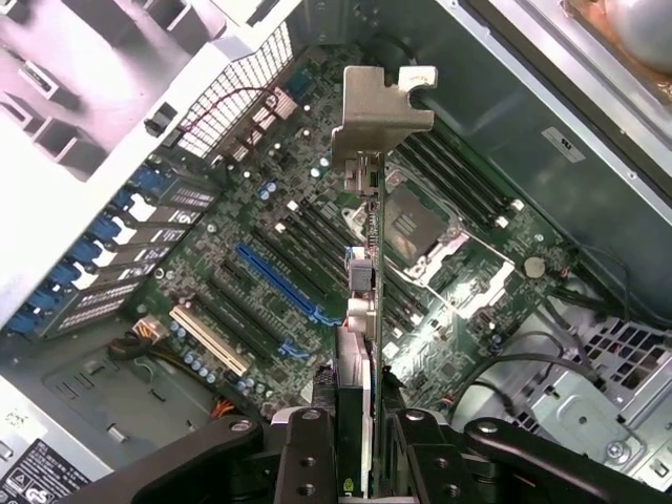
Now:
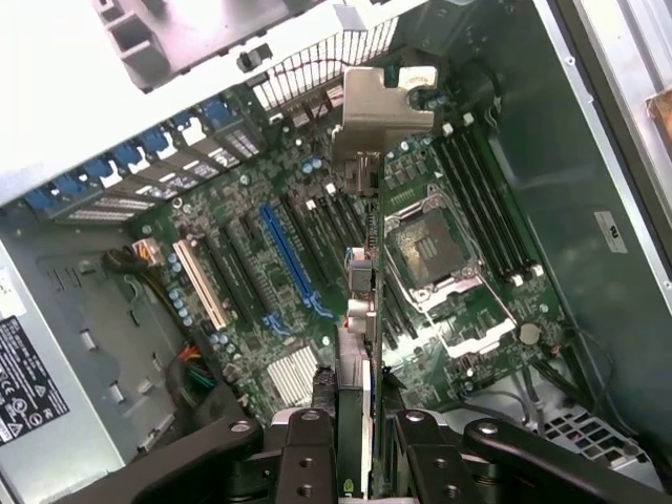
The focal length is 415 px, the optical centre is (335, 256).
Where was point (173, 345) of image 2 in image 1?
[205, 406]
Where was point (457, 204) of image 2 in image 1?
[417, 172]
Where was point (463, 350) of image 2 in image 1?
[474, 307]
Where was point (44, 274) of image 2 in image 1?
[54, 389]
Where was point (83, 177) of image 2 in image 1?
[56, 288]
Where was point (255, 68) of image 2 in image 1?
[166, 128]
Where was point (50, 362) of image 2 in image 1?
[87, 468]
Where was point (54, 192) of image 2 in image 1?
[36, 311]
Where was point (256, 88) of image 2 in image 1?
[182, 143]
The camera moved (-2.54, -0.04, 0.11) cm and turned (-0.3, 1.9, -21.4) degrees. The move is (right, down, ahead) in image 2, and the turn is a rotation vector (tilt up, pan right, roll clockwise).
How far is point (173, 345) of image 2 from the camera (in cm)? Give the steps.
Match in image 1: (205, 406)
Lens distortion: small
With the camera's turn undone = (205, 406) rotated by (0.3, -1.9, 21.4) degrees = (144, 345)
Parallax in x = 144 − 173 = -29 px
Pixels from centre = 144 − 335 = -191 px
Depth = (focal length × move right − pixels from centre × move ahead) ÷ parallax = (415 × (-2.54) − (-191) × 0.11) ÷ (-29) = (-1054.1 − (-21.01)) ÷ (-29) = -1033.09 ÷ (-29) = 35.6 cm
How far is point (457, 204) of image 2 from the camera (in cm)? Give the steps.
Match in image 1: (417, 172)
Lens distortion: small
With the camera's turn undone = (417, 172) rotated by (0.3, -1.9, 21.4) degrees = (428, 203)
Parallax in x = 428 − 457 = -29 px
Pixels from centre = 428 − 335 = 93 px
Depth = (focal length × move right − pixels from centre × move ahead) ÷ parallax = (415 × (-2.54) − 93 × 0.11) ÷ (-29) = (-1054.1 − 10.23) ÷ (-29) = -1064.33 ÷ (-29) = 36.7 cm
